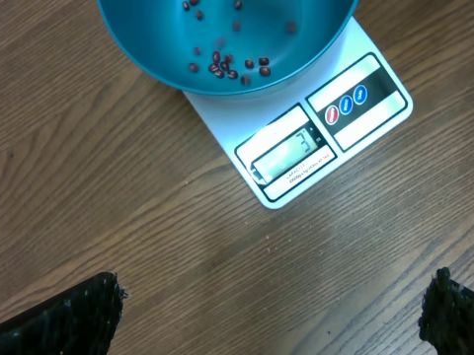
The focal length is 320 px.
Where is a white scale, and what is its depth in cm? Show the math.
Location: (292, 128)
Endpoints: (227, 154), (377, 50)
Apparent size = √((377 - 227)² + (154 - 50)²) = 183 px
Physical size ≈ 15.1 cm
Depth = focal length × physical size / apparent size = 320 × 15.1 / 183 = 26.4 cm
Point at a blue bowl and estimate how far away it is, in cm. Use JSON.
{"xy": [159, 31], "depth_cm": 24.5}
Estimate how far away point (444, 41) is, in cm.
28.1
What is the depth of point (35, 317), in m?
0.065
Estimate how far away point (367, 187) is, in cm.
27.8
